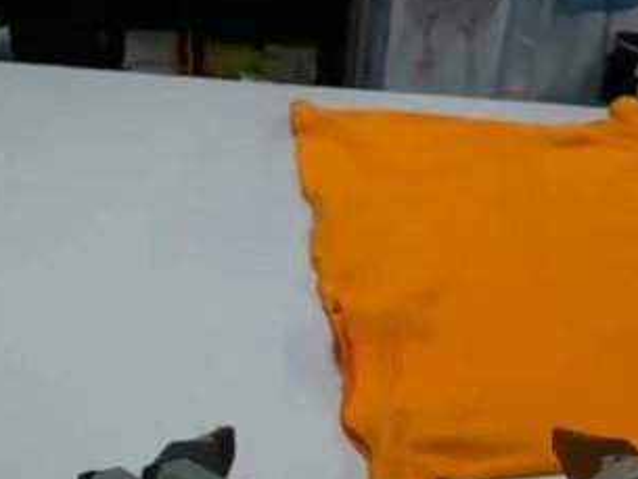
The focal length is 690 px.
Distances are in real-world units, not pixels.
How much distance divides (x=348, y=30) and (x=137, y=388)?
5.695 feet

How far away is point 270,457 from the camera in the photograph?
0.256m

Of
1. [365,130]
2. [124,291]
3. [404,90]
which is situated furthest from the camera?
[404,90]

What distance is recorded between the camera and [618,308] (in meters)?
0.357

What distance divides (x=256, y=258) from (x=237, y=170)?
12.3cm

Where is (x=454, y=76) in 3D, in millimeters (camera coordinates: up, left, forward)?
(414, -348, 1755)

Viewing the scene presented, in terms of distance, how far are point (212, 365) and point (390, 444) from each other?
9.4 cm

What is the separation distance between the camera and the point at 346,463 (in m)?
0.254

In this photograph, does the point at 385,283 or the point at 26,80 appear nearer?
the point at 385,283

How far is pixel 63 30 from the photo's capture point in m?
1.335

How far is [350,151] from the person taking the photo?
524 mm

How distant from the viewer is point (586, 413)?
0.278 meters

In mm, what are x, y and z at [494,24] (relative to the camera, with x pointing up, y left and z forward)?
(527, -433, 1688)

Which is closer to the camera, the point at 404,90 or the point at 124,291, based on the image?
the point at 124,291

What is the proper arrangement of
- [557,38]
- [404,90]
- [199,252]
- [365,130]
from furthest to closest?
[557,38] > [404,90] > [365,130] > [199,252]

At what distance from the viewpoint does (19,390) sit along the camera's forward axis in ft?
0.921

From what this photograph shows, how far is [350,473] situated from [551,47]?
2086mm

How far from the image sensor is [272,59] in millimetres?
1930

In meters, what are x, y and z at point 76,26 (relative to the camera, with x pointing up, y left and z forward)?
(0.387, 0.440, 1.296)

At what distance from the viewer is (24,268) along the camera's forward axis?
0.360 metres

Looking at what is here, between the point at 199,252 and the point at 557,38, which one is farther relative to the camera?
the point at 557,38

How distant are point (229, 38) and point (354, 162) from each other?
60.81 inches

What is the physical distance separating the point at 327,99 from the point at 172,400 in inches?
17.15
